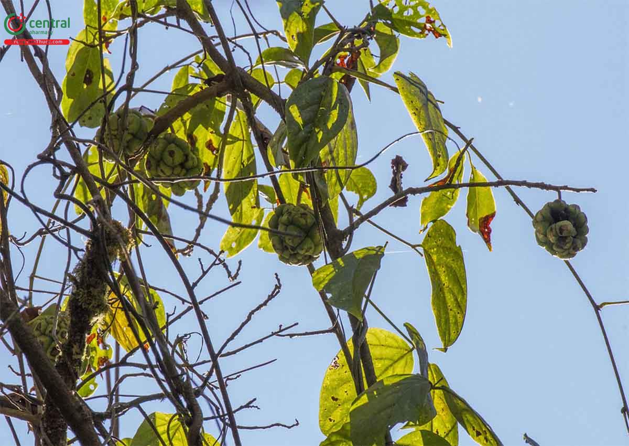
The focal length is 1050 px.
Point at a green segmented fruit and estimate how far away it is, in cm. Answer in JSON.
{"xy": [299, 233], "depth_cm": 88.1}
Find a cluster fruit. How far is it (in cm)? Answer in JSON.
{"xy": [174, 162], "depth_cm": 93.0}
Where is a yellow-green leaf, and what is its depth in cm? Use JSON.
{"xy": [446, 280], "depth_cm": 86.5}
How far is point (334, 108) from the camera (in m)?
0.804
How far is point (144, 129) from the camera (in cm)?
93.5
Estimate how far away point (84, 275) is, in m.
0.827
